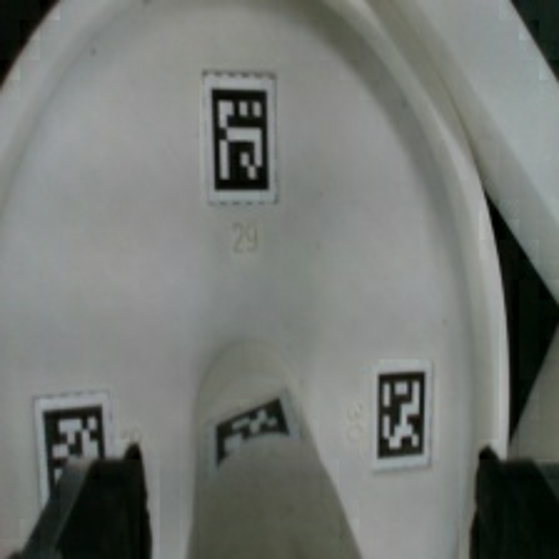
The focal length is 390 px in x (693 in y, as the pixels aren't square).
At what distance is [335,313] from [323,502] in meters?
0.07

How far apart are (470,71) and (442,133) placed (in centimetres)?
1.5

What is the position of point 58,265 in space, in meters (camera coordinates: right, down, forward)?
(-0.078, -0.002, 0.136)

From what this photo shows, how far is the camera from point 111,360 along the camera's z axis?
142 mm

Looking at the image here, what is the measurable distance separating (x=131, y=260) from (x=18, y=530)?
0.225 feet

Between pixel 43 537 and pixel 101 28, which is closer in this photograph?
pixel 43 537

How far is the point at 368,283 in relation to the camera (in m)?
0.15

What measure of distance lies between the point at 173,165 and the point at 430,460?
12.3 centimetres

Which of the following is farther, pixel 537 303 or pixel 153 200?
pixel 537 303

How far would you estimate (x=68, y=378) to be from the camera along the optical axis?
14.0cm

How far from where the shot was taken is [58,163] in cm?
13.3

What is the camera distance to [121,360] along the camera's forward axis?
143mm

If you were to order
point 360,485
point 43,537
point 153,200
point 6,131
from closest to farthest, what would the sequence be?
point 43,537 < point 6,131 < point 153,200 < point 360,485

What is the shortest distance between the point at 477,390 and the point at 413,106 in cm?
7.1

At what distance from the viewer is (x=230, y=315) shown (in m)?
0.15

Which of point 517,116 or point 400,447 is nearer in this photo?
point 517,116

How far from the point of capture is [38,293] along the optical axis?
13.6cm

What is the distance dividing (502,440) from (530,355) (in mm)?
33

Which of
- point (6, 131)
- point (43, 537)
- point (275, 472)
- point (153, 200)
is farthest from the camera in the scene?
point (153, 200)

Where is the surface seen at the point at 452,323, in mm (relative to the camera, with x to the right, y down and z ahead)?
(69, 11, 162)

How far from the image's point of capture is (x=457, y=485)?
0.553 feet

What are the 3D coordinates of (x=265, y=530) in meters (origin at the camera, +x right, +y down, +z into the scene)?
(-0.004, 0.028, 0.078)

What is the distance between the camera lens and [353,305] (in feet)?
0.51
